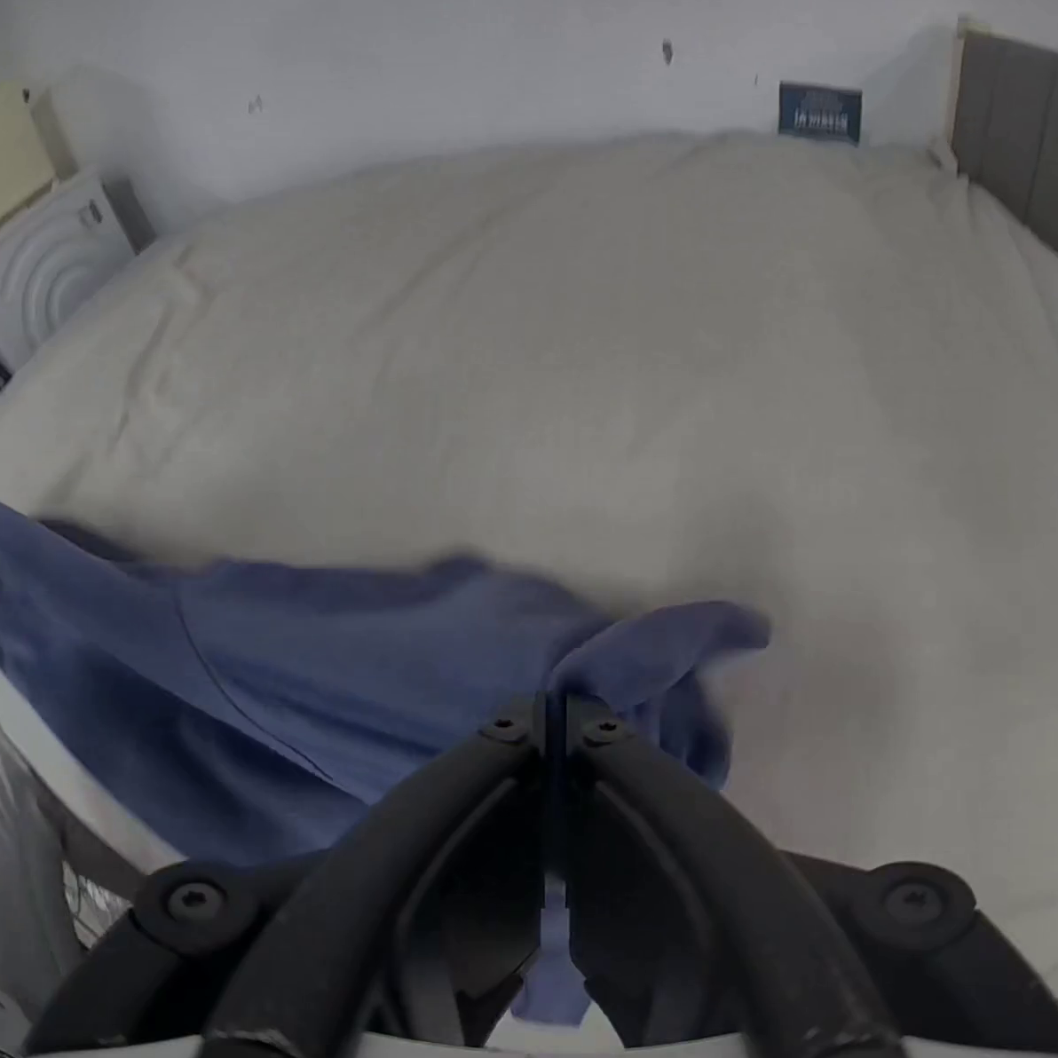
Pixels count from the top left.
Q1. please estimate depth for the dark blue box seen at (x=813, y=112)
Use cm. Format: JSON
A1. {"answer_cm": 74.8}

